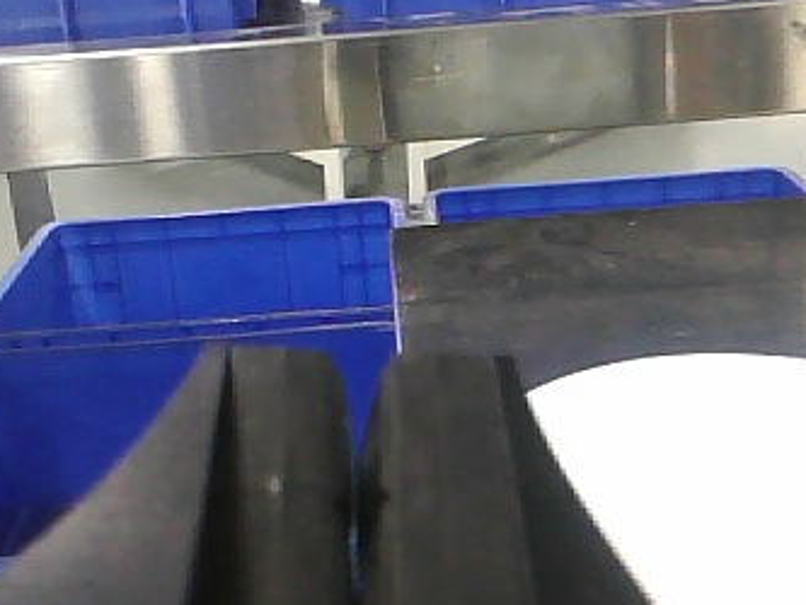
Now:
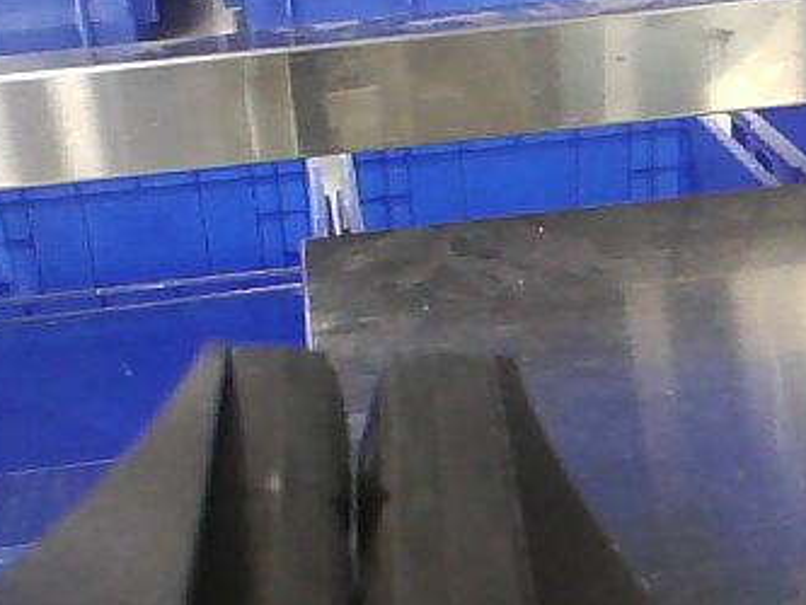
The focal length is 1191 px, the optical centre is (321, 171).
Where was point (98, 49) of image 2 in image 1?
[198, 34]
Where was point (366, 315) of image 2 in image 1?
[454, 290]
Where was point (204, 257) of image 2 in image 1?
[286, 307]
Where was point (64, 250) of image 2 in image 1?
[149, 294]
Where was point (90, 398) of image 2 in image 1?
hidden
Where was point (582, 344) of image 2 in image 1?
[672, 317]
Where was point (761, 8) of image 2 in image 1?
out of view
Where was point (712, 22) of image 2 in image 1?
out of view
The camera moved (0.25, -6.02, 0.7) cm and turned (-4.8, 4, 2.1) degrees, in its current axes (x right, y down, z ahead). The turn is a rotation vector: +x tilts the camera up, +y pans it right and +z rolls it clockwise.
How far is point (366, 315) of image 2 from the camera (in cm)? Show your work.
In image 1: (454, 290)
Lens distortion: small
With the camera's turn undone = (454, 290) rotated by (4.8, -4, -2.1) degrees = (372, 186)
Shift in y = 186 - 315 = -129 px
Pixels from centre = 186 - 171 = 15 px
Depth = (focal length × move down - pixels from centre × move ahead) / shift = (1191 × (-6.02) - 15 × 0.7) / (-129) = (-7169.82 - 10.5) / (-129) = -7180.32 / (-129) = 55.7 cm
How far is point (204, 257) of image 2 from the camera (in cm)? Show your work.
In image 1: (286, 307)
Lens distortion: small
With the camera's turn undone = (286, 307) rotated by (4.8, -4, -2.1) degrees = (206, 210)
Shift in y = 210 - 257 = -47 px
Pixels from centre = 210 - 171 = 39 px
Depth = (focal length × move down - pixels from centre × move ahead) / shift = (1191 × (-6.02) - 39 × 0.7) / (-47) = (-7169.82 - 27.3) / (-47) = -7197.12 / (-47) = 153.1 cm
